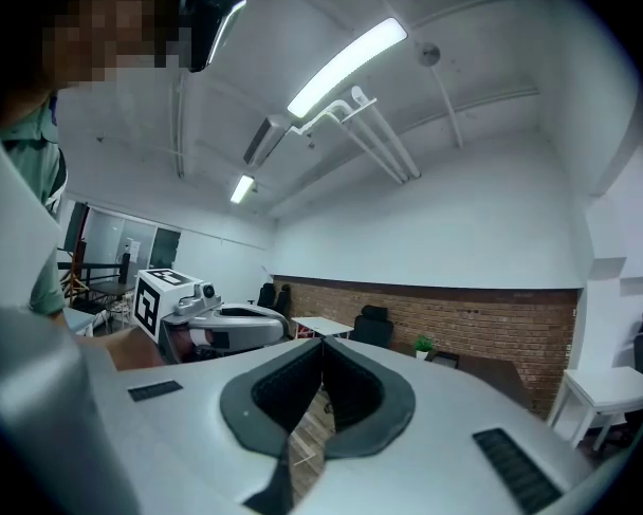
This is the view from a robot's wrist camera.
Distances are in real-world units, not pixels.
Distance (the spot at pixel (312, 317), the spot at pixel (445, 296)) - 2.0 m
Distance (the spot at pixel (447, 139), the spot at pixel (198, 148)) - 3.9 m
Distance (the spot at pixel (349, 233), the spot at pixel (232, 189)) - 3.2 m
the spot at pixel (349, 233) camera depth - 2.4 m
larger camera distance the spot at pixel (445, 296) or the spot at pixel (312, 317) - the spot at pixel (312, 317)
the spot at pixel (232, 189) depth estimate - 3.6 m
